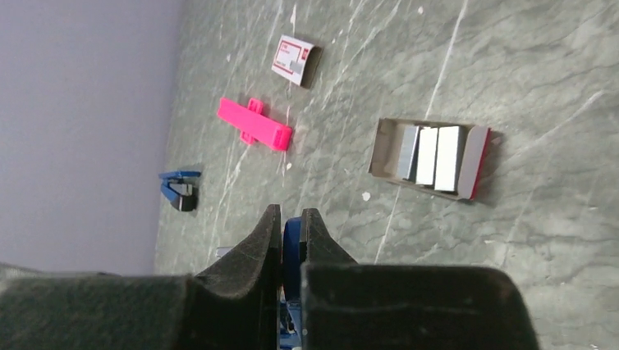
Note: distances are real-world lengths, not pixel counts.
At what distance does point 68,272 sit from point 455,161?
29.44 inches

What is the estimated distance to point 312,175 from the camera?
314 mm

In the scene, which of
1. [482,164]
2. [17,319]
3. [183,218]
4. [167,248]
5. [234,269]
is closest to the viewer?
[17,319]

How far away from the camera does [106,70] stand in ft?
2.44

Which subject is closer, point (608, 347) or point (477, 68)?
point (608, 347)

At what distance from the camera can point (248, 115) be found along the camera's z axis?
396 millimetres

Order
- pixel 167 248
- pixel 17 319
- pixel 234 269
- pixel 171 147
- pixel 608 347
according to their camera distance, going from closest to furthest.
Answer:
pixel 17 319
pixel 234 269
pixel 608 347
pixel 167 248
pixel 171 147

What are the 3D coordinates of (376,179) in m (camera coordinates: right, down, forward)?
(0.047, 0.003, 0.250)

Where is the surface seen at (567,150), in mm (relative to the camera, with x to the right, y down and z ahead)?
(115, -11, 156)

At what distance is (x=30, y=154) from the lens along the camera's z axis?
0.66 m

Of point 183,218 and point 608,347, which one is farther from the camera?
point 183,218

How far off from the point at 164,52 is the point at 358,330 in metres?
0.91

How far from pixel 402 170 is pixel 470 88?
0.199ft

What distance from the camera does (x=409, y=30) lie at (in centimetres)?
24.1

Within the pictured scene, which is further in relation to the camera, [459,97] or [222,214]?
[222,214]

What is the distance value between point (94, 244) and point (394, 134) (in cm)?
69.5

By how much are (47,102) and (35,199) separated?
0.609ft

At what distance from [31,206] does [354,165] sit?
669 mm

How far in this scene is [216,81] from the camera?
554mm

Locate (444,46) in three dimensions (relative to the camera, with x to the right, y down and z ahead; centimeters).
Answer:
(8.3, -7.9, 21.6)

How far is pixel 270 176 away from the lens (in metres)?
0.38

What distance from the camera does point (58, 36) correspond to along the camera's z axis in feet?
2.29

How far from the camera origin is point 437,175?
19.9cm
